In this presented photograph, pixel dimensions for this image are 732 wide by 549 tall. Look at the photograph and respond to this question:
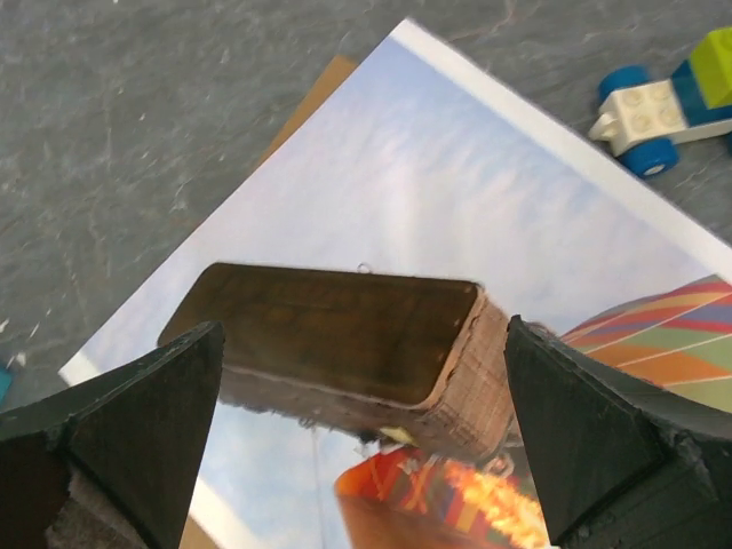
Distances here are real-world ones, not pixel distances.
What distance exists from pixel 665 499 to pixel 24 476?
0.284ft

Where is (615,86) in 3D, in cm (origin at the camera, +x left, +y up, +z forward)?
(-14.4, 10.8, 28.3)

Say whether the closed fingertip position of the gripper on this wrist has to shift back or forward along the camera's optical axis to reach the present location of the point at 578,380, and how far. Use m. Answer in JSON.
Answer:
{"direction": "back", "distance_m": 0.053}

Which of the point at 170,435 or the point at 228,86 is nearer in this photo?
the point at 170,435

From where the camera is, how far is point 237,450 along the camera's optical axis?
265 mm

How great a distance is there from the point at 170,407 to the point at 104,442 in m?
0.03

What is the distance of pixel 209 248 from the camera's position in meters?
0.29

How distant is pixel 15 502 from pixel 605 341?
0.27 m

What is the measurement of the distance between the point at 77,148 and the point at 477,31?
0.885 feet

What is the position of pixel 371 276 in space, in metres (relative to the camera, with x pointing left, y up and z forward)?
(-0.003, -0.001, 0.282)

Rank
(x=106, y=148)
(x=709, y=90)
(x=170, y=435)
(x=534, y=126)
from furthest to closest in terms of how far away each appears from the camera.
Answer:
(x=106, y=148) > (x=534, y=126) > (x=709, y=90) > (x=170, y=435)

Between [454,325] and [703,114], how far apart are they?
17.4cm

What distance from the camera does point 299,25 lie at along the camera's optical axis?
32.9 cm

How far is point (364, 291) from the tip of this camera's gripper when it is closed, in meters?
0.13

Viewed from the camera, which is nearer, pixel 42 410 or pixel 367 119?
pixel 42 410

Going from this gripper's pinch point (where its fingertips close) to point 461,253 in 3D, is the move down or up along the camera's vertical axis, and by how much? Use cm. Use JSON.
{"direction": "up", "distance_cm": 2.9}

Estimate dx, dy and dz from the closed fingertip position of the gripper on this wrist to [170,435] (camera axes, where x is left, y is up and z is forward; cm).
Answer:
(4.2, -1.8, -4.1)

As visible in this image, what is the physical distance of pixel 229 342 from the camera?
10.96 inches

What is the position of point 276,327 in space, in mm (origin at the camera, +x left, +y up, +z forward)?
(51, -30, 279)

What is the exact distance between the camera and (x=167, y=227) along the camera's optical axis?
0.30m

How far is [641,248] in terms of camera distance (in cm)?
27.2

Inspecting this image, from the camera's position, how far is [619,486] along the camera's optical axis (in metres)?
0.08

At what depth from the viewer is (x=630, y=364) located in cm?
26.0

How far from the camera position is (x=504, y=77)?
31.2cm

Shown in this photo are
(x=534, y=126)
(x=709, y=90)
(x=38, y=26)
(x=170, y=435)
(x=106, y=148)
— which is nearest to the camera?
(x=170, y=435)

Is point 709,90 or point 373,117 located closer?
point 709,90

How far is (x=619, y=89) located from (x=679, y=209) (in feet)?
0.26
